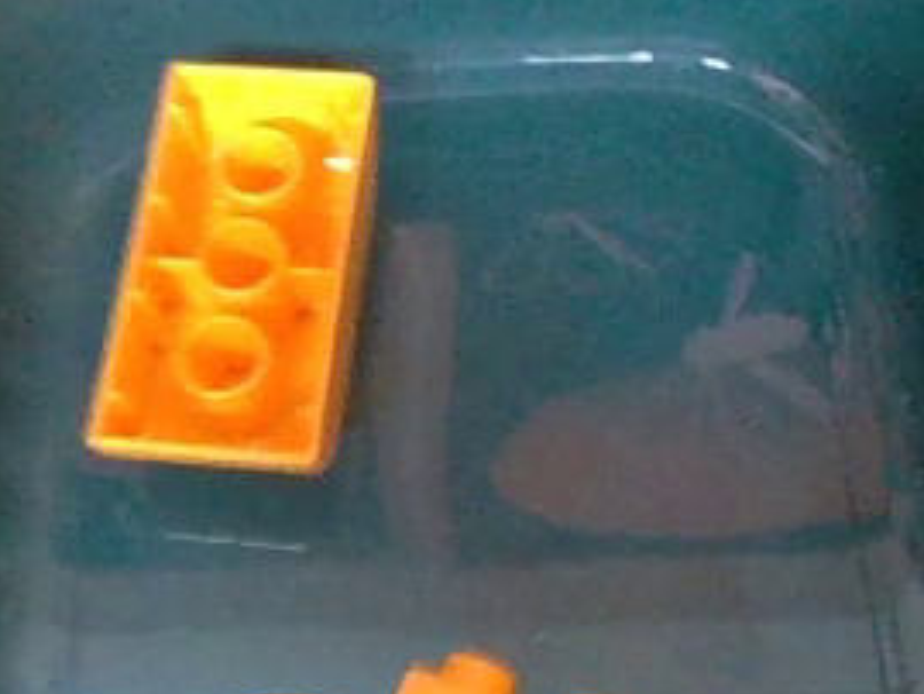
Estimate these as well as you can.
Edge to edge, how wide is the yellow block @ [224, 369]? About 3.3 cm, judging by the image.
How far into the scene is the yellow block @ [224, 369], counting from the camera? 19.4 cm from the camera.
